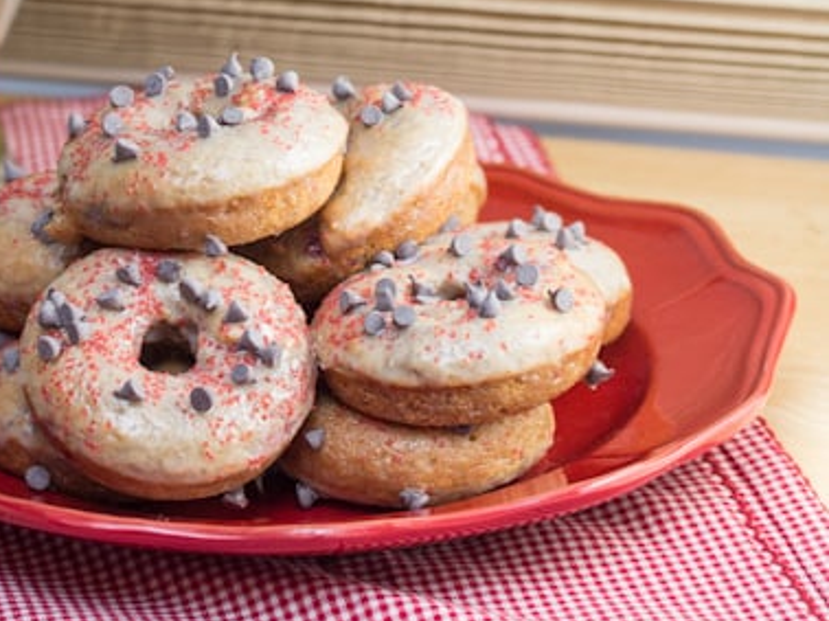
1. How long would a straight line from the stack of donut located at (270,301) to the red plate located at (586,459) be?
Around 0.096 m.
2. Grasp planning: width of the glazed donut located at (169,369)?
Around 0.078 m.
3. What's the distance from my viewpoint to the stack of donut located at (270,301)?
Around 0.830 m.
